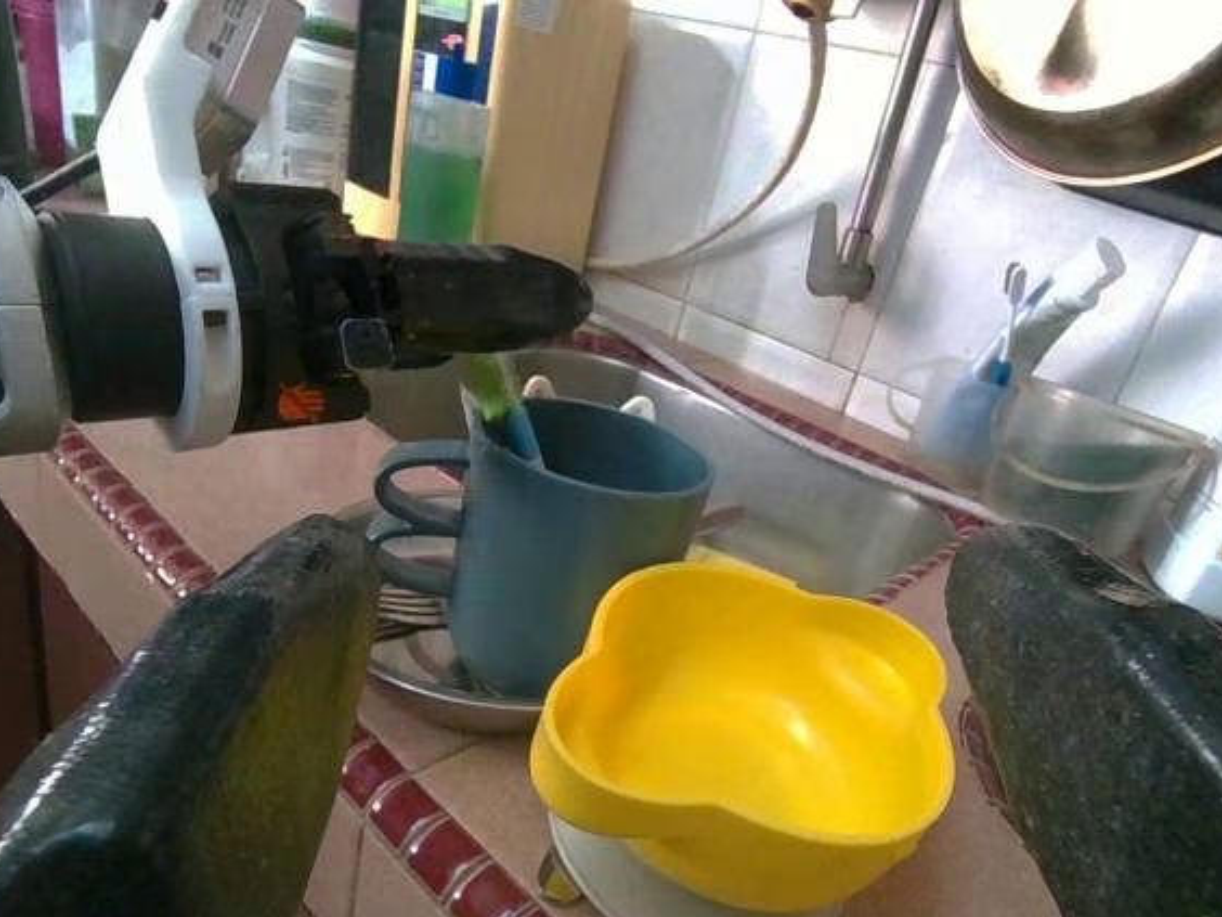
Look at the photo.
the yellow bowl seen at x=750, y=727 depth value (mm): 283
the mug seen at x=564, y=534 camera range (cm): 27
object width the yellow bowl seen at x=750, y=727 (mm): 102
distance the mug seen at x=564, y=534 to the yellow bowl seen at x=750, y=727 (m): 0.09
